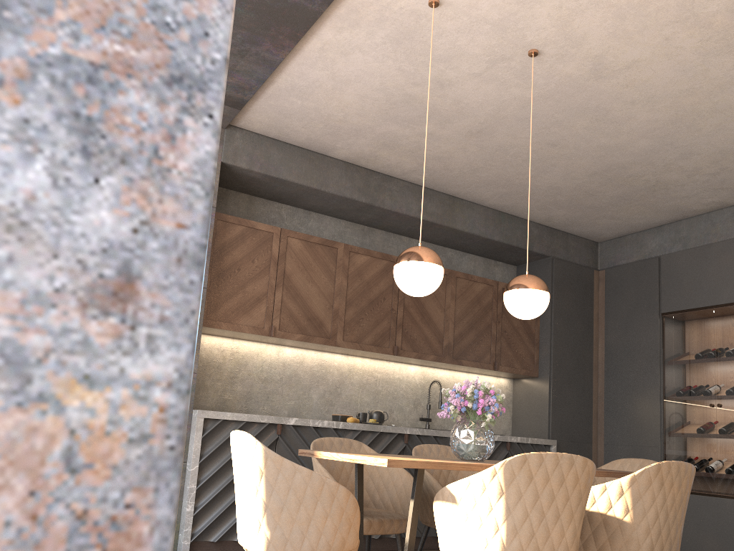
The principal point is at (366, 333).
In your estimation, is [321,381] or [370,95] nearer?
[370,95]

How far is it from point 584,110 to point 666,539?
2.83 meters

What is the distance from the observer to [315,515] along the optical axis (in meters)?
2.30

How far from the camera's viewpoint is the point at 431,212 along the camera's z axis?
5.57 meters

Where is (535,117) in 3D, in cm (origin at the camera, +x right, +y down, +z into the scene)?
(114, -146, 428)

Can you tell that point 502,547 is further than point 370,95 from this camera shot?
No

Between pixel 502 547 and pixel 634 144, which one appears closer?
pixel 502 547

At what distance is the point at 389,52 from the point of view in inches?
145

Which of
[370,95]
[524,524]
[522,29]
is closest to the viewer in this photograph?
[524,524]

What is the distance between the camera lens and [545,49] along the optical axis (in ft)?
11.6

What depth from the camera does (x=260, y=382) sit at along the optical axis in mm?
5098

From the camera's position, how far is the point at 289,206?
5400 mm

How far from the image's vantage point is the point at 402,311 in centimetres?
546

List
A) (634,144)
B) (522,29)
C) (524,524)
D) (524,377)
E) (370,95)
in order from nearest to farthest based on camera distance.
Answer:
(524,524), (522,29), (370,95), (634,144), (524,377)

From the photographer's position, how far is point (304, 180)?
4.95 metres

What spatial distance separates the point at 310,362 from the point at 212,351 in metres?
0.85

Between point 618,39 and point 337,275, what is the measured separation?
2.62 metres

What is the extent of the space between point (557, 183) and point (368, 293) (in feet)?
6.00

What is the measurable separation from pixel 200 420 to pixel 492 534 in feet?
8.47

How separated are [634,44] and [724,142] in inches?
57.3

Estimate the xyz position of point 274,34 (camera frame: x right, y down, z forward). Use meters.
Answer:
(-0.51, -1.66, 3.51)

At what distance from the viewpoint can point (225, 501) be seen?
14.0 feet

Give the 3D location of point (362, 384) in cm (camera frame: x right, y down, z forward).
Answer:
(-4, 45, 558)
